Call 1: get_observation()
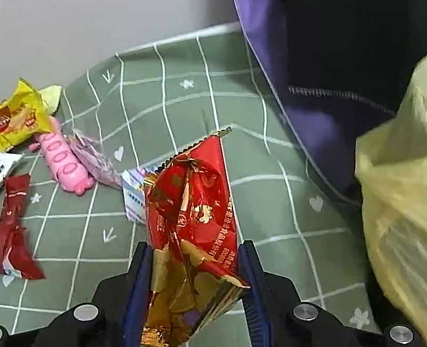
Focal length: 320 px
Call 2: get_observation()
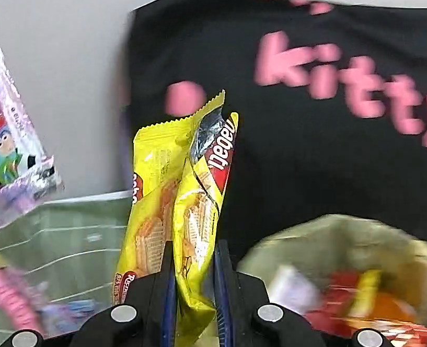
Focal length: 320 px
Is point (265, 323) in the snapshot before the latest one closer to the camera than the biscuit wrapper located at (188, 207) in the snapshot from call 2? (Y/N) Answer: Y
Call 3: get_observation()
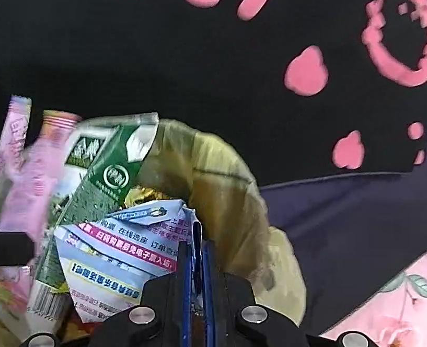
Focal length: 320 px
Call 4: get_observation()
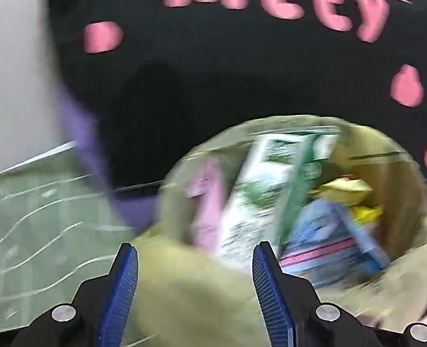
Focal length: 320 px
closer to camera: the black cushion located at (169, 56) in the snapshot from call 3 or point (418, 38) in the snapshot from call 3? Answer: black cushion located at (169, 56) in the snapshot from call 3
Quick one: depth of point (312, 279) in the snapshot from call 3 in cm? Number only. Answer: 44.1
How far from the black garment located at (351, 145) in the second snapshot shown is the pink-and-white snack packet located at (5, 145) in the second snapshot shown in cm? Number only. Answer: 32.6
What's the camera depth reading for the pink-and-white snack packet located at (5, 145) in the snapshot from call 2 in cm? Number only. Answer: 15.8
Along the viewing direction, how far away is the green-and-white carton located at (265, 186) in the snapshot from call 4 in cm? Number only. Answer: 26.8
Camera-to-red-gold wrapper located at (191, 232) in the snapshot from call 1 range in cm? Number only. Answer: 11.8
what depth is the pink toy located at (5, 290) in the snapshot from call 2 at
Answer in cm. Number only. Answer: 33.3
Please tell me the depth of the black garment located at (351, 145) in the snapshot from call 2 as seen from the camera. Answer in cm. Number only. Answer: 33.6
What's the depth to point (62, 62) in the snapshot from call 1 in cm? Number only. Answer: 35.6
